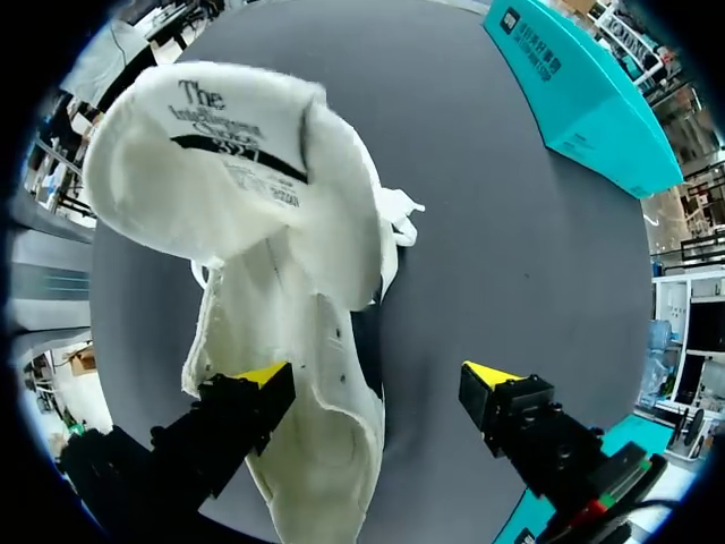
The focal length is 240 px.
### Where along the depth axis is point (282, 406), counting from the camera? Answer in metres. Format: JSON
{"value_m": 0.093}

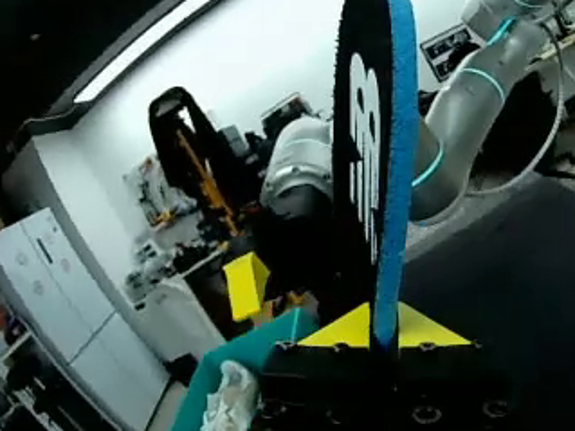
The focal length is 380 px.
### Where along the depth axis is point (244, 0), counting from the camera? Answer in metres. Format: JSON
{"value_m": 2.936}

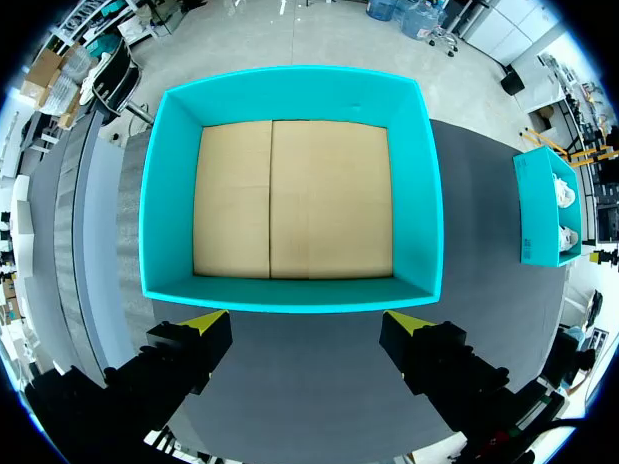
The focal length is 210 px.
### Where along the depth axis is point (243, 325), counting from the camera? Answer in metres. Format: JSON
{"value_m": 0.342}

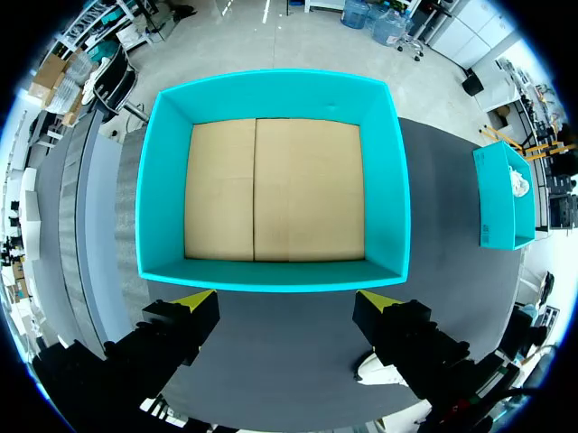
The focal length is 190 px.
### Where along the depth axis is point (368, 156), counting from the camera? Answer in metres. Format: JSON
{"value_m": 0.319}

